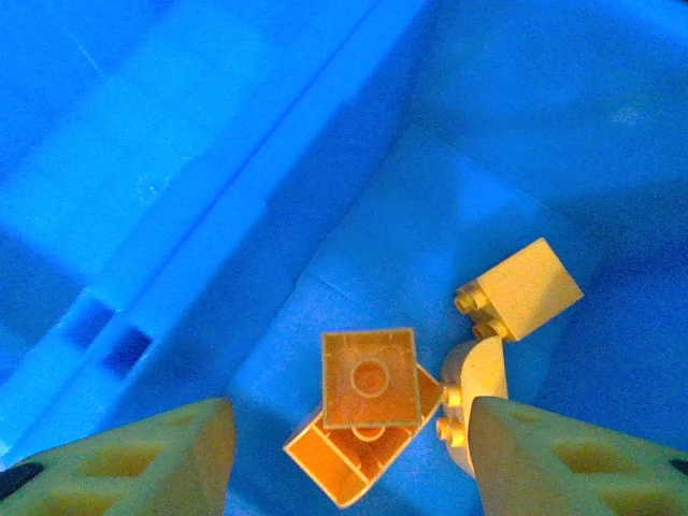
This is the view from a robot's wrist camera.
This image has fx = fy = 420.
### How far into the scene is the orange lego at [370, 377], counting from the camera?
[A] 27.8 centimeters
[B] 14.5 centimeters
[B]

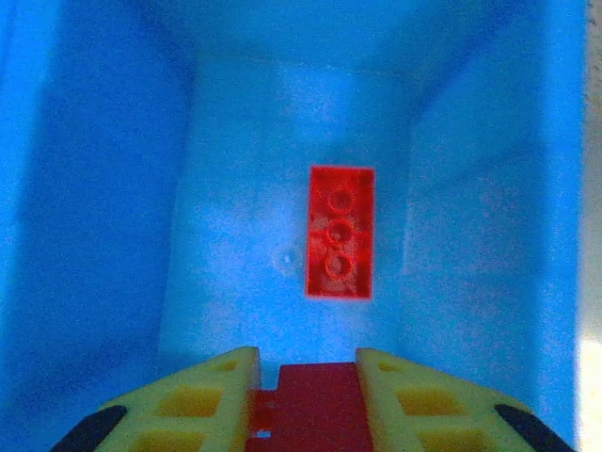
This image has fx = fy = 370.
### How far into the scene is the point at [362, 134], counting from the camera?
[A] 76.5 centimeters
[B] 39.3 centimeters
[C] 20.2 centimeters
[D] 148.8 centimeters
[C]

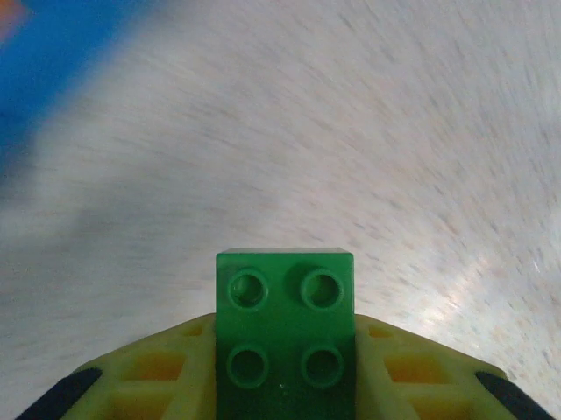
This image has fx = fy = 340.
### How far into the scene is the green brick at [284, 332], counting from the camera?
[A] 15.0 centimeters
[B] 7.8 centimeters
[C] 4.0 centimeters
[B]

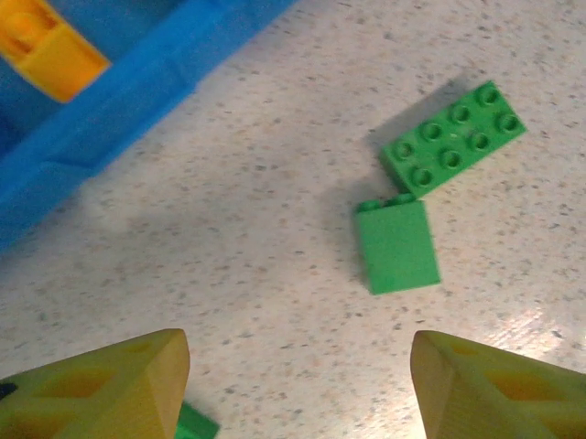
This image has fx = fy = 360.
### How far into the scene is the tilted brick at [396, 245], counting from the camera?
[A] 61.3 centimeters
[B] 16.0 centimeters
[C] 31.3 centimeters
[B]

